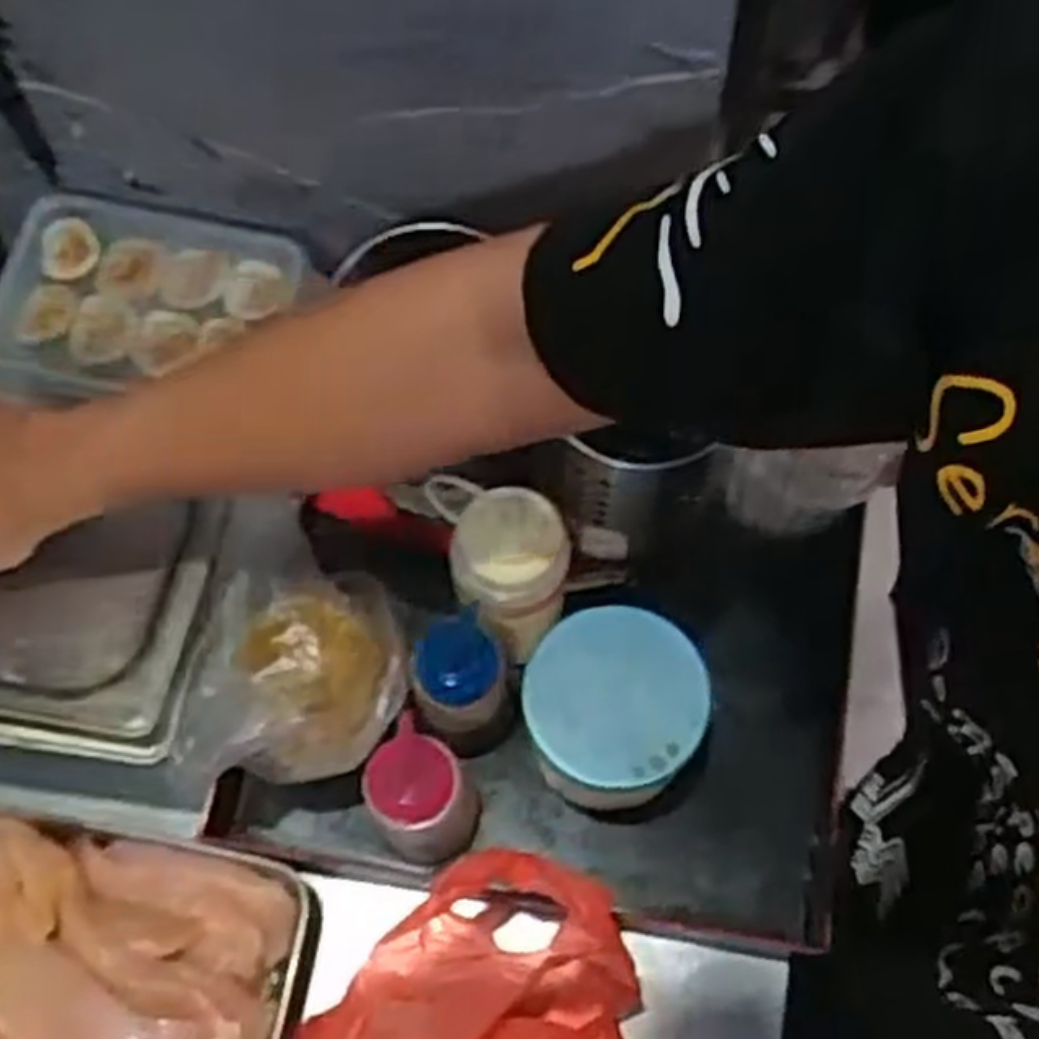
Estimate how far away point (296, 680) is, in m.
0.632
